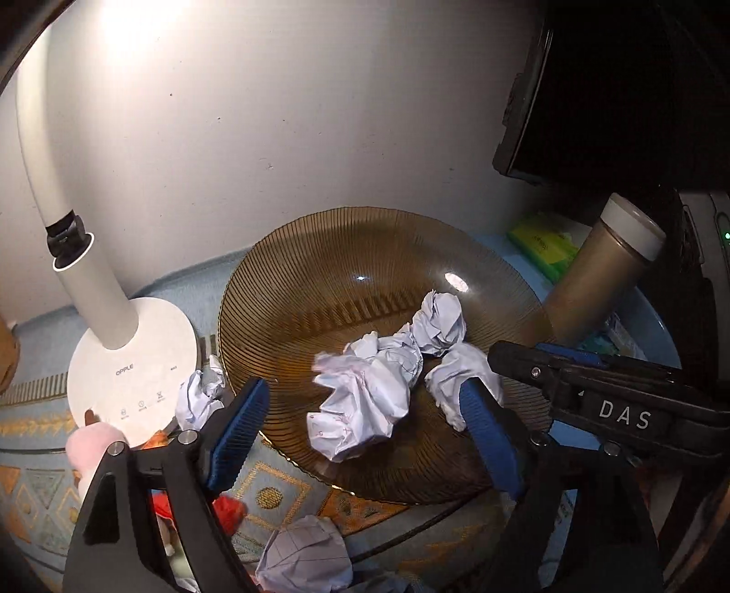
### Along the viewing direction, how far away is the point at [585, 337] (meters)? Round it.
0.22m

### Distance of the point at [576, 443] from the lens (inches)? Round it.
8in

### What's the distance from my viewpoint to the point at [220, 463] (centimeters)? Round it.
6cm

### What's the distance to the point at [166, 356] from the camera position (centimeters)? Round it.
19cm

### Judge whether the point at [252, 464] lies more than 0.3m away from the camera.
no

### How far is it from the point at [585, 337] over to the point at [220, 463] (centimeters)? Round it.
32cm

